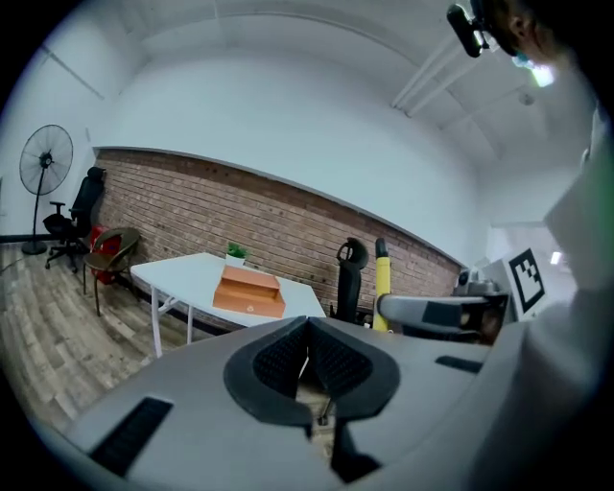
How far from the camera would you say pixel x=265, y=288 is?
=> 57.9 cm
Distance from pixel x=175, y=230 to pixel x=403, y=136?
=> 237.5 cm
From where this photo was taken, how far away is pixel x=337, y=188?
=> 105.1 cm
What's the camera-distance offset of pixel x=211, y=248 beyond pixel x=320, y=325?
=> 95.1 cm
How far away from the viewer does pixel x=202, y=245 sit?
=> 103.5 cm
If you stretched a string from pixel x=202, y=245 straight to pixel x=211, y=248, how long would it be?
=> 8.5 cm
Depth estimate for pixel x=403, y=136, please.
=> 114.6 cm
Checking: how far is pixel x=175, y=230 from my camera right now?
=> 98.7 cm
